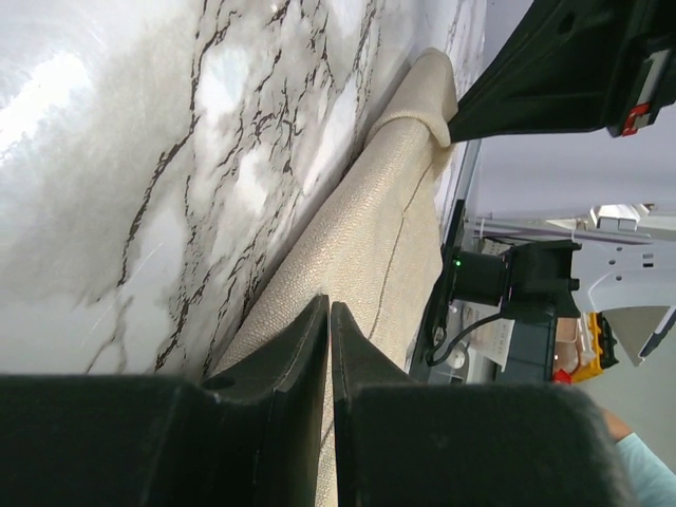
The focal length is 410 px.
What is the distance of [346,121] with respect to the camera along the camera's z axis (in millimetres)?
160

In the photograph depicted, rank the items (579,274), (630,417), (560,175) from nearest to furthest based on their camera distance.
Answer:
1. (579,274)
2. (560,175)
3. (630,417)

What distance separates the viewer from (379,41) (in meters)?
0.179

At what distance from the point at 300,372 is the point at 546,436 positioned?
0.211 ft

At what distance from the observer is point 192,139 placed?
0.086 metres

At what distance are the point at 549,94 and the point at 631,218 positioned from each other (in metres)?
0.743

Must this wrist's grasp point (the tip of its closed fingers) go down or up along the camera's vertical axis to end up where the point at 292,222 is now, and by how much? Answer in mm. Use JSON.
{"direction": "up", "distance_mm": 30}

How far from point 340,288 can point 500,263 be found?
1.262 ft

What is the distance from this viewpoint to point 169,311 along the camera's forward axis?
0.087 m

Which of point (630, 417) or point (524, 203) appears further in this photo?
point (630, 417)

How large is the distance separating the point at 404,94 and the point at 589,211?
0.757 m

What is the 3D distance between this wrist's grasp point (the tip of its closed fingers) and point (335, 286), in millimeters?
10

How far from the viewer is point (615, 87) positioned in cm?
20.0

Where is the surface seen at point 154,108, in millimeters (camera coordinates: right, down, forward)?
(-34, -28, 75)

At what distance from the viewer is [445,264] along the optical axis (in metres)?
0.496

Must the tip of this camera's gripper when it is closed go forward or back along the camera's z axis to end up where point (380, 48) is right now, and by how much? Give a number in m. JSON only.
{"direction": "forward", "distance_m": 0.032}

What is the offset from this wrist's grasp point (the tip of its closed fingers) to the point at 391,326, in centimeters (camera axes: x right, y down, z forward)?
(3.6, 2.1, 9.0)

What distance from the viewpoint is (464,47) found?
1.303 ft

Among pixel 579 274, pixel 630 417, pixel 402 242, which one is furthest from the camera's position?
pixel 630 417

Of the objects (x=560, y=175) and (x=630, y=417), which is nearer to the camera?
(x=560, y=175)

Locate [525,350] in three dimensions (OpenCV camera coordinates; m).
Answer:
(1.065, 0.528, 2.372)

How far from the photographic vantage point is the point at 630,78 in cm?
19.0

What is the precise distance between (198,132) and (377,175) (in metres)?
0.091

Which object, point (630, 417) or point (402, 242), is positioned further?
point (630, 417)

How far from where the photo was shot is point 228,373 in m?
0.082

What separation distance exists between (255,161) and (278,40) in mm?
33

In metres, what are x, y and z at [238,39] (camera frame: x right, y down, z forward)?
(-0.023, -0.050, 0.093)
